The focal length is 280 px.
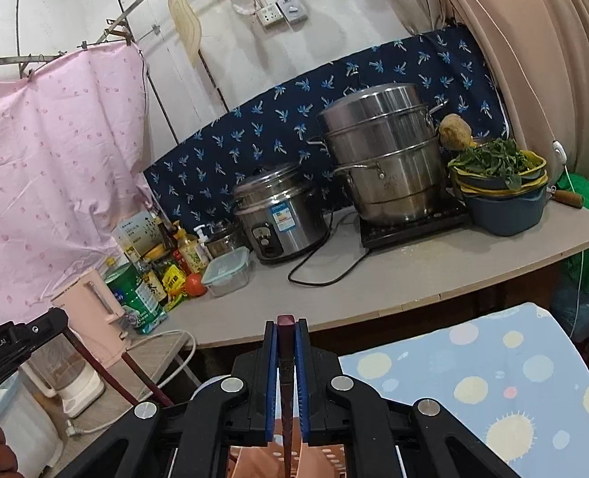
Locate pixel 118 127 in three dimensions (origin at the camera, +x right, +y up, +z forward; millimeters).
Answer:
(-732, 490, 945)

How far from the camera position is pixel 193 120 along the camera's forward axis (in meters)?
1.095

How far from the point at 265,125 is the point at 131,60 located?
76.2cm

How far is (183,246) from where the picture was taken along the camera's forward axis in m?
0.989

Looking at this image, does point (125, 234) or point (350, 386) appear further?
point (125, 234)

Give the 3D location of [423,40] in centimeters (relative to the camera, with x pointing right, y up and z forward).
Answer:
(44.5, 69.4, 70.5)

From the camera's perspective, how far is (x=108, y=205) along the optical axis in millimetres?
921

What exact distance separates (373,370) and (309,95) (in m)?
0.854

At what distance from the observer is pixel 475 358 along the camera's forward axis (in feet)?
1.010

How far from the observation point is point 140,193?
109.7 centimetres

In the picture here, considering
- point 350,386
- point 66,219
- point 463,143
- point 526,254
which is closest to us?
point 350,386

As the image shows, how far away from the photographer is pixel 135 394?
428 mm

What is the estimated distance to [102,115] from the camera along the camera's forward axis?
85.5cm

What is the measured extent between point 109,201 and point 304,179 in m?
0.766

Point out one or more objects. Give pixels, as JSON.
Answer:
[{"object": "dark red chopstick", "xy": [287, 408]}]

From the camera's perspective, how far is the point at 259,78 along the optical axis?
982 millimetres

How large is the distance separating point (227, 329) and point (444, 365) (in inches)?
18.39

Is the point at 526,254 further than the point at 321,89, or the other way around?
the point at 321,89
